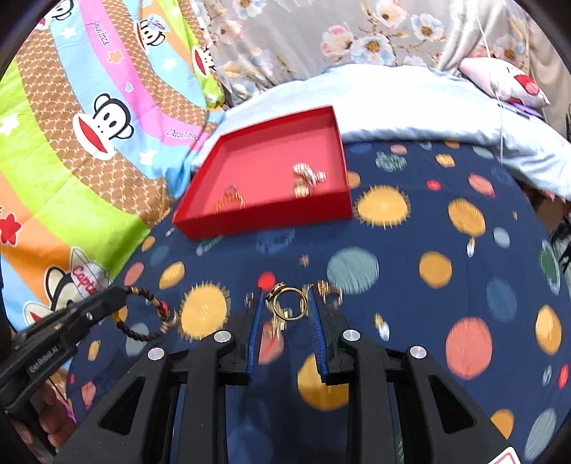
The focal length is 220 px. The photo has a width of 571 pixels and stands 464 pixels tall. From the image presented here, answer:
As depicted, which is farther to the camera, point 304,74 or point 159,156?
point 304,74

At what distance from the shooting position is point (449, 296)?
14.8 centimetres

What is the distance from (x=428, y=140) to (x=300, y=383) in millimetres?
441

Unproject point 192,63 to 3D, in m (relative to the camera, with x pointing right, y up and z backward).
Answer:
(-0.428, 0.802, -0.693)

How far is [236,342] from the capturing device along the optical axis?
0.078m

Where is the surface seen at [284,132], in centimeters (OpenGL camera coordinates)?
(-0.4, 21.4, -40.4)

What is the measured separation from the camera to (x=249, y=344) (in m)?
0.076

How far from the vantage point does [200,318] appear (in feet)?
0.698

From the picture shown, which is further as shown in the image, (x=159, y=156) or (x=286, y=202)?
(x=159, y=156)

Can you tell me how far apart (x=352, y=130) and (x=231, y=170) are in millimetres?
242

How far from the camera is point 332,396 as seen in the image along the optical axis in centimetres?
12.9

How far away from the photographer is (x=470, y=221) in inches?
7.37

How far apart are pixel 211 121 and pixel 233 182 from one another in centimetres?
48.4

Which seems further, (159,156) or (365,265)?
(159,156)

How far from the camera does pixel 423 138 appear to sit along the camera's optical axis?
326 millimetres

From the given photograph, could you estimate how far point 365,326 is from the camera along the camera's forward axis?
0.160m

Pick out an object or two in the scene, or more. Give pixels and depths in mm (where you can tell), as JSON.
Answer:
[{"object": "tray", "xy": [264, 221], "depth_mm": 263}, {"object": "gold ring", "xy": [288, 303]}, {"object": "dotted navy cloth", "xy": [446, 250], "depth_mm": 178}]

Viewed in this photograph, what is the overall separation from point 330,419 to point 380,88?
867 millimetres
